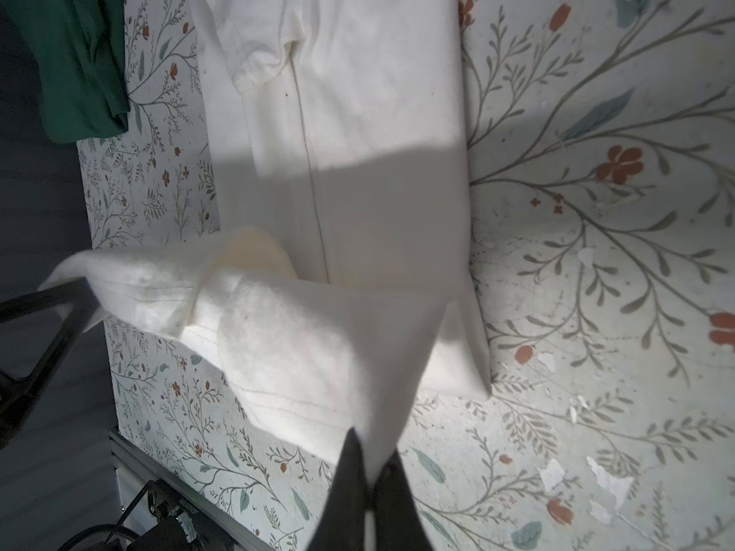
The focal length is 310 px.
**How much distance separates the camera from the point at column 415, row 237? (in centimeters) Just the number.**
18

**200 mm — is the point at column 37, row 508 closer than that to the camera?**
Nope.

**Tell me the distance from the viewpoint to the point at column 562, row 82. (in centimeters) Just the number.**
14

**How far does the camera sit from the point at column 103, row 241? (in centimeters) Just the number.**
49

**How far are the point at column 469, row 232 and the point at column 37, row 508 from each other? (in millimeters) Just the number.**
812

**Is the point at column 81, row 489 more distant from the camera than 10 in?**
Yep.

